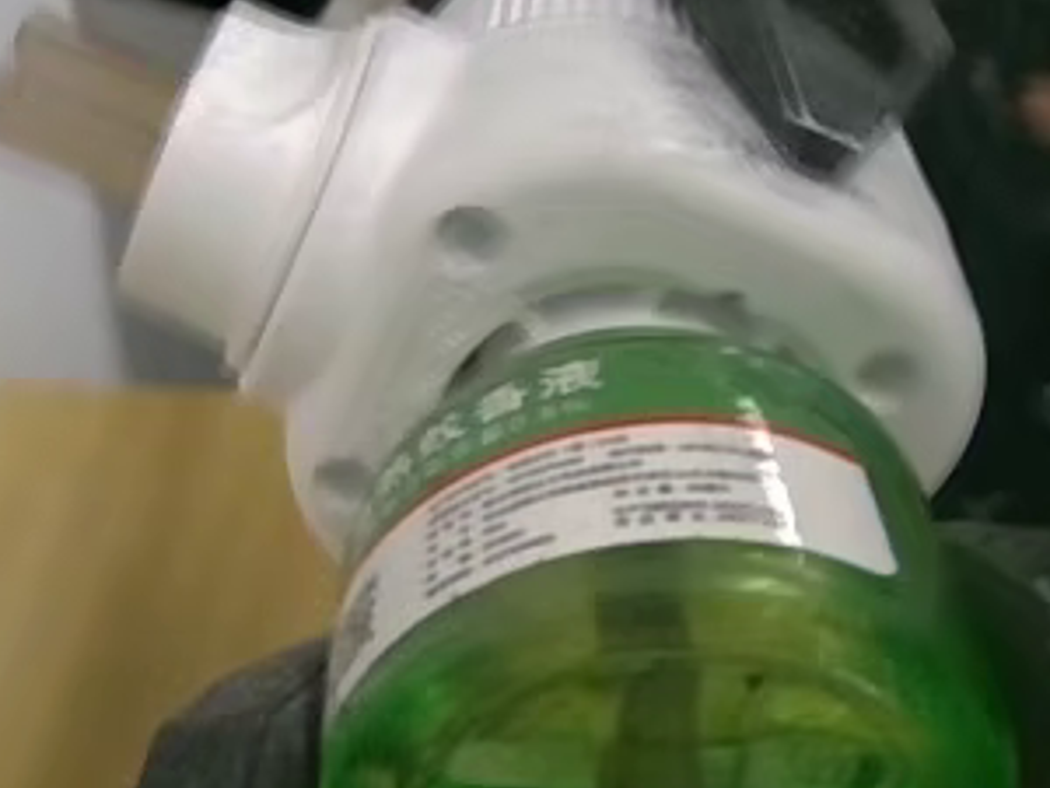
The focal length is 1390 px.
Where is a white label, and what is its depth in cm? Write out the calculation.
Pixel: (628, 485)
Endpoints: (350, 594), (861, 472)
Apparent span = √((861 - 350)² + (594 - 472)²) = 525 px
Real span ≈ 3.3 cm
Distance from the camera = focal length · real span / apparent span = 1390 · 3.3 / 525 = 8.7 cm
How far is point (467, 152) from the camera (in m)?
0.105
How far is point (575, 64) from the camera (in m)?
0.111
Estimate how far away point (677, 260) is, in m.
0.105
